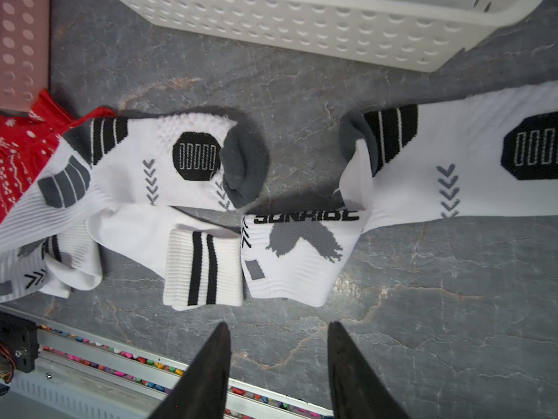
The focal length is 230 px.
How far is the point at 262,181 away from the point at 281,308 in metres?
0.12

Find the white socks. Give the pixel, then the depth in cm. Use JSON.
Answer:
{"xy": [302, 261], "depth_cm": 19.3}

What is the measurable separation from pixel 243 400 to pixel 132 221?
0.741 feet

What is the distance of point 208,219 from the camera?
0.821ft

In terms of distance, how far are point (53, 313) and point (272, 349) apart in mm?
309

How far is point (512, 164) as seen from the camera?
0.18m

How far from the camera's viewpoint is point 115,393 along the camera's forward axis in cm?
31.2

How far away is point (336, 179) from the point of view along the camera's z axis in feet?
0.71

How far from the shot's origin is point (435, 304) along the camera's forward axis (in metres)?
0.21

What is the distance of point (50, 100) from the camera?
0.825 feet

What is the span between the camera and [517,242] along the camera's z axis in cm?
19.3

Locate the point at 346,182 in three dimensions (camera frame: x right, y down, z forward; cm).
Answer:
(5.1, -2.0, 18.0)

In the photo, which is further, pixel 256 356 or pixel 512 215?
pixel 256 356

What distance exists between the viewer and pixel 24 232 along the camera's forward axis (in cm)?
23.0

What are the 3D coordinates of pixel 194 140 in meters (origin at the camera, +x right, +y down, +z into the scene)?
(-0.081, -0.062, 0.223)

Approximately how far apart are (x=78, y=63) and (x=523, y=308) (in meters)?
0.49

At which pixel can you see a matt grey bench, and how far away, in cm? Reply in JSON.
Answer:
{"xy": [447, 308], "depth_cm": 21.1}

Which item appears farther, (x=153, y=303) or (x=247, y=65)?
(x=153, y=303)

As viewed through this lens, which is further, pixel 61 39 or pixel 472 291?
pixel 61 39
